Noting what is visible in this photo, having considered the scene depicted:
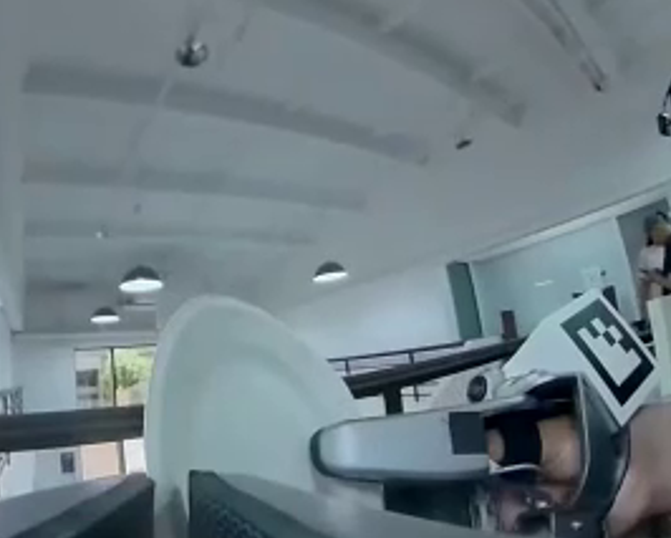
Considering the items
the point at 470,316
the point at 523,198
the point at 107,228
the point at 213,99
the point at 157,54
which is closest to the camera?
the point at 157,54

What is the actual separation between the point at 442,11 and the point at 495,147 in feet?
9.895

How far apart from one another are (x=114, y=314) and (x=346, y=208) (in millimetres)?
4682

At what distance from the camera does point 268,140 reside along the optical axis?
477.5 cm

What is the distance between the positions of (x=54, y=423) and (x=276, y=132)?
4.489 metres

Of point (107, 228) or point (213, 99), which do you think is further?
point (107, 228)

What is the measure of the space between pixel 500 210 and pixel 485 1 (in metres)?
3.349

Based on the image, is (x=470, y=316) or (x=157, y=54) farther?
(x=470, y=316)

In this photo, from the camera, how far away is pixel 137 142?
154.40 inches

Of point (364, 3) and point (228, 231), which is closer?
point (364, 3)

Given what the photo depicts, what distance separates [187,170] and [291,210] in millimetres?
2197

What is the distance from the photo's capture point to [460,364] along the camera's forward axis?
175.5 centimetres

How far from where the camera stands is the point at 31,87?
8.317 feet

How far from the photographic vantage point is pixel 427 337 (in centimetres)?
686.6

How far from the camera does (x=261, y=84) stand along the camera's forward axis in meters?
3.857

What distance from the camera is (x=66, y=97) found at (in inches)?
112.64

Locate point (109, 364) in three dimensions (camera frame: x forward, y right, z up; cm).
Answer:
(604.2, -404.0, -183.5)

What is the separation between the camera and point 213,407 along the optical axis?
134 millimetres

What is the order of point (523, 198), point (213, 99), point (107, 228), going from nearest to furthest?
1. point (213, 99)
2. point (107, 228)
3. point (523, 198)

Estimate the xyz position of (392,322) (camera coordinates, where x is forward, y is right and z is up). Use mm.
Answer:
(7139, 1023, -929)

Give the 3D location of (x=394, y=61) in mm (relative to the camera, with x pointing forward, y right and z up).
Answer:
(3730, 685, 2000)

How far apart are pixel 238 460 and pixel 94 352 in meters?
7.386

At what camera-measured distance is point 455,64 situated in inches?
170.00
